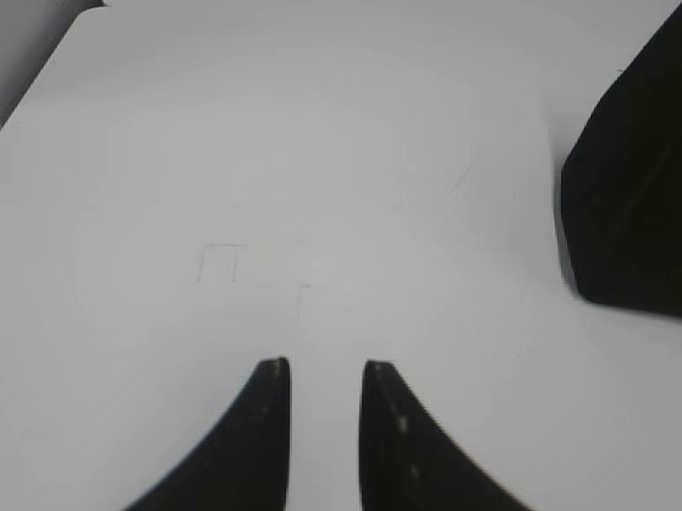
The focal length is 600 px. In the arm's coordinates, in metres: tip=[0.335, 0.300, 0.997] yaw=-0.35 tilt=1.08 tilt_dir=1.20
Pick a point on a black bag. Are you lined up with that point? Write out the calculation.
Black bag: pixel (643, 177)
Where the gripper would land if lowered straight down: below the picture
Offset right in the picture ≈ 0.170 m
Offset up in the picture ≈ 0.182 m
Picture right, in the arm's axes = (cos(yaw), sin(yaw)) = (cos(-0.35), sin(-0.35)) = (0.939, -0.343)
Picture up, in the arm's axes = (-sin(yaw), cos(yaw)) = (0.343, 0.939)
Move = offset right × picture right + offset up × picture up = 0.170 × (0.939, -0.343) + 0.182 × (0.343, 0.939) = (0.222, 0.113) m
Goal = tip + move = (0.335, 0.300) + (0.222, 0.113) = (0.557, 0.413) m
Length of the move = √(0.222² + 0.113²) = 0.249 m
Lined up (within 0.02 m)? 0.249 ≥ 0.02, so no
